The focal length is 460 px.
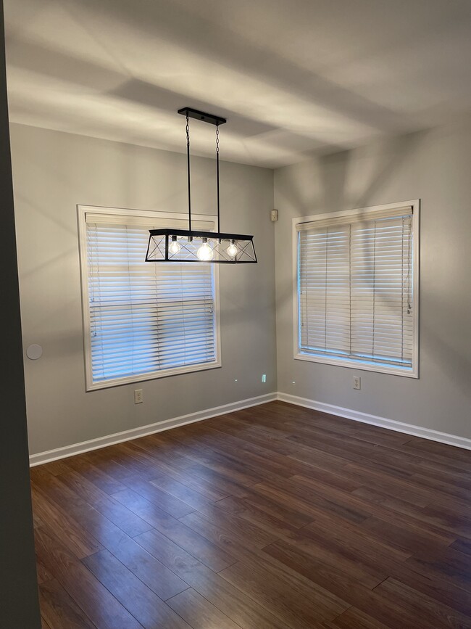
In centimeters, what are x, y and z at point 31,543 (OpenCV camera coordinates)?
(-55, 62, 125)

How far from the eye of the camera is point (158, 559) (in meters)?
2.41

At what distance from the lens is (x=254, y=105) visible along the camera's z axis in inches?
127

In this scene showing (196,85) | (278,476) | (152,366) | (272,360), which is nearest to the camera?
(196,85)

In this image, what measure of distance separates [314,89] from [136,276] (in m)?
2.18

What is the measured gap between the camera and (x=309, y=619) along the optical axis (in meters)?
1.98

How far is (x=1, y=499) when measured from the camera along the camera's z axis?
1.19 m

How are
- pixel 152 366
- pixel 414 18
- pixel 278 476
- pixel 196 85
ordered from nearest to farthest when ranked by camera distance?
1. pixel 414 18
2. pixel 196 85
3. pixel 278 476
4. pixel 152 366

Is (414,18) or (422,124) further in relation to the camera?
(422,124)

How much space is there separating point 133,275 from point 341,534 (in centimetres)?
271

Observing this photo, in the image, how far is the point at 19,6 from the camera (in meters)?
2.00

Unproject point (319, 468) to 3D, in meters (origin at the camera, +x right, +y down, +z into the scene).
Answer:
(0.64, 1.16, 3.51)

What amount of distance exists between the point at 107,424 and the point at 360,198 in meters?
3.13

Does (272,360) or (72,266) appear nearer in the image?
(72,266)

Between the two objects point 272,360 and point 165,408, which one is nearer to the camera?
point 165,408

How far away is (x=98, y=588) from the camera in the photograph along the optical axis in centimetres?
220

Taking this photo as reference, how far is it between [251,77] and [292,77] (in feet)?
0.81

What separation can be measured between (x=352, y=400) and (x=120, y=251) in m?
2.66

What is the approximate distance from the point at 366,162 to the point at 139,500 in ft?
11.4

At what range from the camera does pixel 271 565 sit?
2.35 meters

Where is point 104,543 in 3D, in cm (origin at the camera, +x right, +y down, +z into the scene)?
(-73, 127, 258)

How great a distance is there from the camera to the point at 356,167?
14.6 feet

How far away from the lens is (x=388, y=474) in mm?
3377
